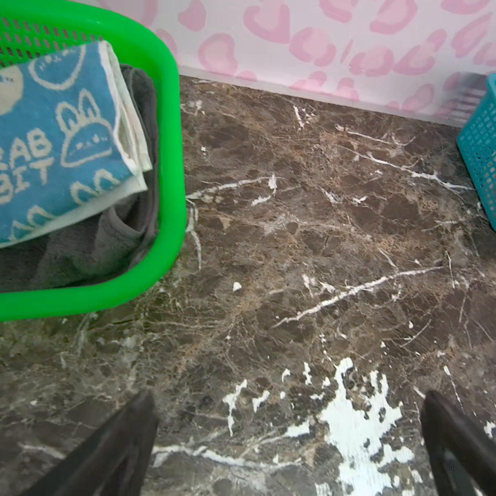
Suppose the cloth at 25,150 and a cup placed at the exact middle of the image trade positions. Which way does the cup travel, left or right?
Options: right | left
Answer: left
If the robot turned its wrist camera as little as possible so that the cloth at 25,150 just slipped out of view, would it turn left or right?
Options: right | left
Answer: right
